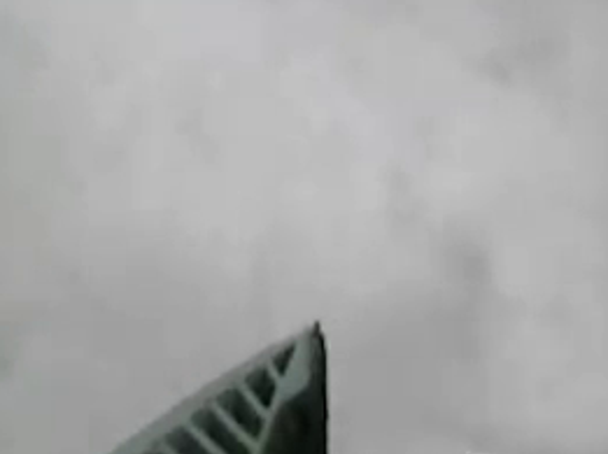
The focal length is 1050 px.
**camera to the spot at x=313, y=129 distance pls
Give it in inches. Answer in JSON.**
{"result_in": 7.0}

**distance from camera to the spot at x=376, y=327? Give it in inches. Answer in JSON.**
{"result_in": 6.6}

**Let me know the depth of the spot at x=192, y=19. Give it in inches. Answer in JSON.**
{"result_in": 7.4}

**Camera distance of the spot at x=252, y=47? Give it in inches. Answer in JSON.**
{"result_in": 7.2}

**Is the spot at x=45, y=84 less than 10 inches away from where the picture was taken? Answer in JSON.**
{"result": true}

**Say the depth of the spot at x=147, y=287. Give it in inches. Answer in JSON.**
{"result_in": 7.1}

